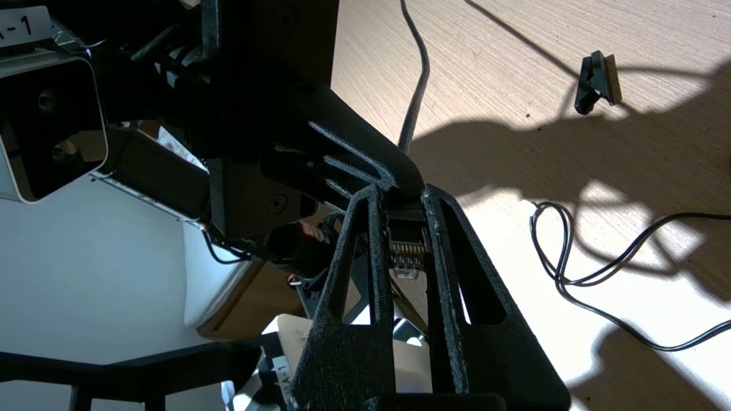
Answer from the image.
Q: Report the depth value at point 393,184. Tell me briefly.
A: Around 5.0 inches.
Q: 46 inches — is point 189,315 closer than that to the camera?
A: no
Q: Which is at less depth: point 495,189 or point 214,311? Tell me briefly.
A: Point 495,189, it seems.
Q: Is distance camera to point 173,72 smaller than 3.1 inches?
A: no
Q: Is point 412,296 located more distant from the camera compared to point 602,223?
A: yes
